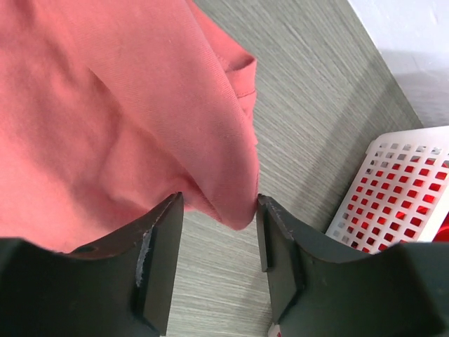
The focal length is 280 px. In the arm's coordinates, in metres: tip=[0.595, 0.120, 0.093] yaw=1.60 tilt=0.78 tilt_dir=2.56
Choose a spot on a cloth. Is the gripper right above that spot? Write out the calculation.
Cloth: pixel (128, 96)
Going straight down, the gripper lands at: (212, 195)
Gap right in the picture ≈ -0.038 m
Gap up in the picture ≈ 0.055 m
Picture right, in the arm's axes = (cos(yaw), sin(yaw)) = (cos(1.60), sin(1.60)) = (-0.029, 1.000)
Picture up, in the arm's axes = (-sin(yaw), cos(yaw)) = (-1.000, -0.029)
Move = gap right × picture right + gap up × picture up = -0.038 × (-0.029, 1.000) + 0.055 × (-1.000, -0.029) = (-0.054, -0.040) m
Target = tip + move = (0.595, 0.120) + (-0.054, -0.040) = (0.541, 0.080) m
Length of the move = √((-0.054)² + (-0.040)²) = 0.067 m
Lined up (within 0.02 m)? 0.067 ≥ 0.02, so no
